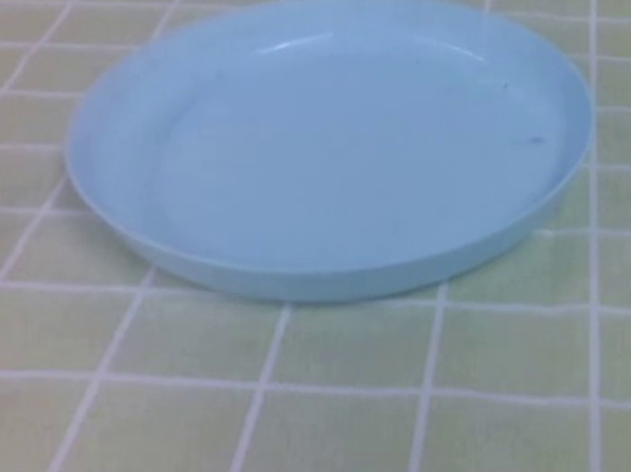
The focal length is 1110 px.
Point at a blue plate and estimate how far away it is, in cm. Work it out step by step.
Pixel: (330, 143)
Edge pixels: (66, 150), (588, 150)
Size in the image = 588 - 66 = 522 px
True size ~ 18.8 cm
Distance from the camera = focal length * true size / size in the image = 1110 * 18.8 / 522 = 40.0 cm
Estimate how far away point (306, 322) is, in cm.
35.4
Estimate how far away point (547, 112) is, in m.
0.442
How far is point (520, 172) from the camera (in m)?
0.414
